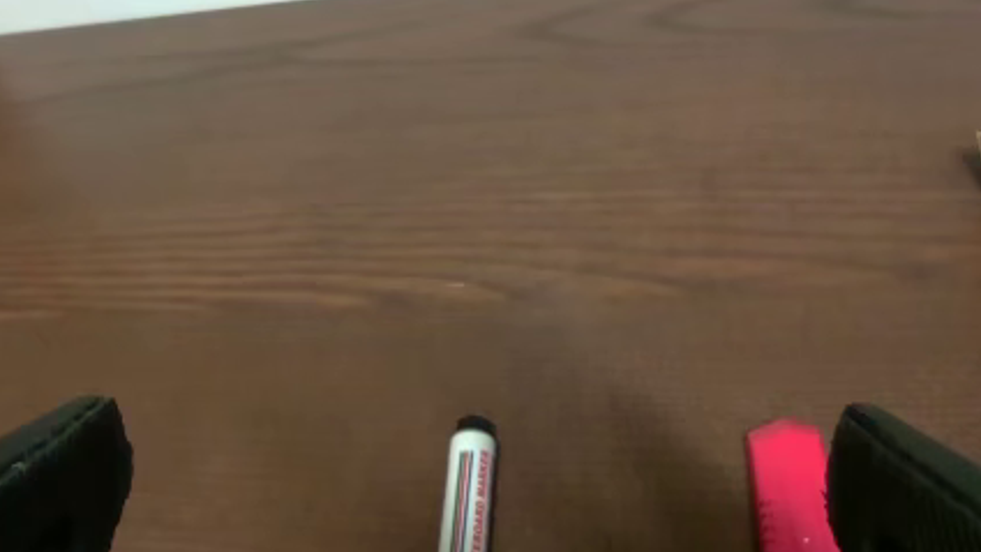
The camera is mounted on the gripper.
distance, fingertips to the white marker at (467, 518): 160mm
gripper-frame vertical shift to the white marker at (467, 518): down by 129mm
